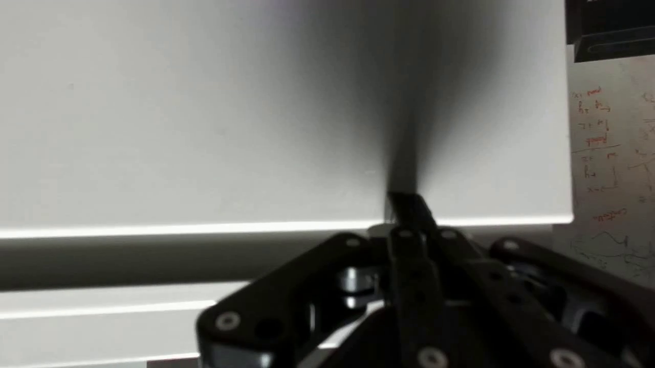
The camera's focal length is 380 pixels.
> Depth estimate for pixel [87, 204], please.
Its depth is about 156 mm.
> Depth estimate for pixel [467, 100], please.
Its depth is about 167 mm.
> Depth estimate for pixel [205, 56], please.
Its depth is about 155 mm.
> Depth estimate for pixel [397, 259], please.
Its depth is about 105 mm.
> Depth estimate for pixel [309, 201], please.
Its depth is about 165 mm.
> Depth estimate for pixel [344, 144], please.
Its depth is about 164 mm.
